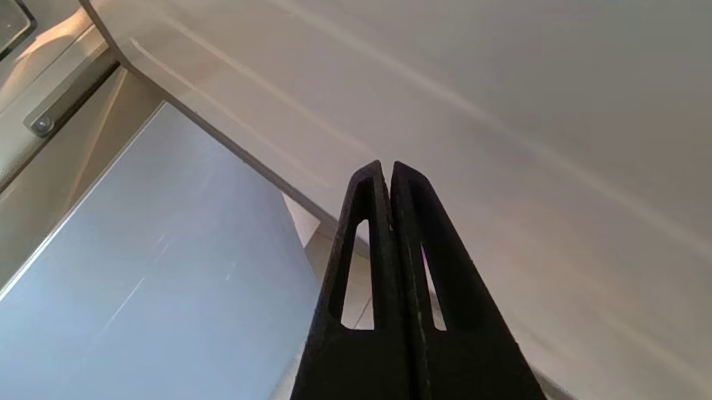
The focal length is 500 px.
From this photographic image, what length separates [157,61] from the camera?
12.83 inches

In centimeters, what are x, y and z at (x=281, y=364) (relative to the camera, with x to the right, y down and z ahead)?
(-13.7, 29.7, 90.4)

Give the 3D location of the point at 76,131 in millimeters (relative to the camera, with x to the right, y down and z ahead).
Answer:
(-214, -52, 375)

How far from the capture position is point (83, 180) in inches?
14.11

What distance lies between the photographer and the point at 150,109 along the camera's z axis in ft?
1.263

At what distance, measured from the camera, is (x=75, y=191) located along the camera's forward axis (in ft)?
1.163

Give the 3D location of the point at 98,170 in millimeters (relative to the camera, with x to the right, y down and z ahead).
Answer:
(-190, -22, 362)

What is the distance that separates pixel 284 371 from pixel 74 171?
671 mm

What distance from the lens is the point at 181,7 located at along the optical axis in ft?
0.824

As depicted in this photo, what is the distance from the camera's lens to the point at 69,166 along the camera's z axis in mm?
363

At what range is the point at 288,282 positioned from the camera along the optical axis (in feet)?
2.542

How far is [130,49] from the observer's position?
0.341 meters

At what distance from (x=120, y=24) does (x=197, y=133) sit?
0.134 metres

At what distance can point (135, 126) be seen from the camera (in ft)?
1.240
